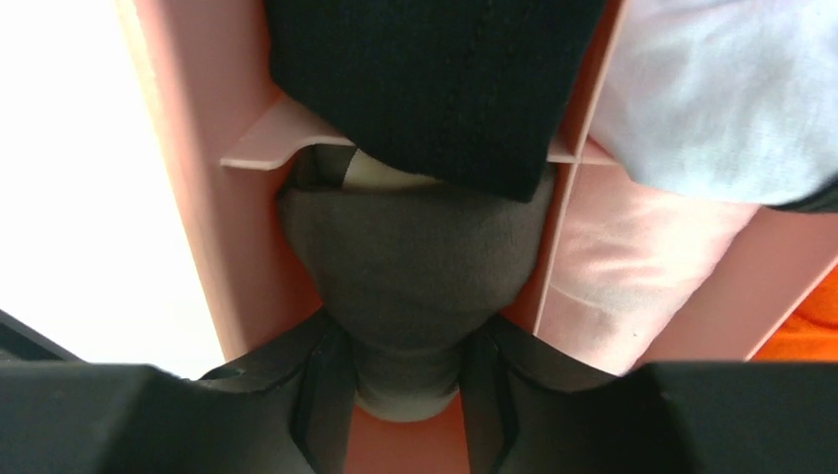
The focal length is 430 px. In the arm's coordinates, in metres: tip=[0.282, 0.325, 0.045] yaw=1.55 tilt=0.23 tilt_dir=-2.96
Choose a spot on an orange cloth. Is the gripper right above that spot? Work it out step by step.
Orange cloth: pixel (804, 340)
Spot straight below the gripper: (407, 289)
Gap right in the image: about 0.094 m
Gap up in the image: about 0.028 m (measured parallel to the ground, though from here the point appears below the landing spot)
Image right, in the arm's axes = (cos(yaw), sin(yaw)) = (cos(1.55), sin(1.55)) = (0.021, 1.000)
Image up, in the arm's axes = (-sin(yaw), cos(yaw)) = (-1.000, 0.021)
Move = gap right * image right + gap up * image up = 0.094 * (0.021, 1.000) + 0.028 * (-1.000, 0.021) = (-0.026, 0.095) m
Target = tip + move = (0.282, 0.325) + (-0.026, 0.095) = (0.256, 0.420) m
Length of the move = sqrt((-0.026)^2 + 0.095^2) = 0.098 m
Lined up (within 0.02 m)? 0.098 >= 0.02, so no
